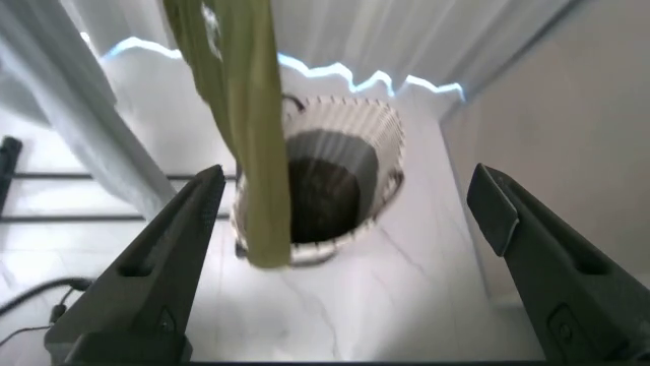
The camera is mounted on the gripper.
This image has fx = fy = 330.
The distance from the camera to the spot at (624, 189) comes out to 0.9 meters.
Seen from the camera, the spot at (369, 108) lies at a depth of 0.9 meters.
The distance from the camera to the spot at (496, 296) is 1.2 meters.
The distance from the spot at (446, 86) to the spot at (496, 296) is 1.0 meters.
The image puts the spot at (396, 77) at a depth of 1.5 meters.
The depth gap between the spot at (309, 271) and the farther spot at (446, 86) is 0.5 meters.
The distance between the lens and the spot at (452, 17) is 1.2 meters.
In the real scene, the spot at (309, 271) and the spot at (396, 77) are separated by 1.0 meters, point to point.
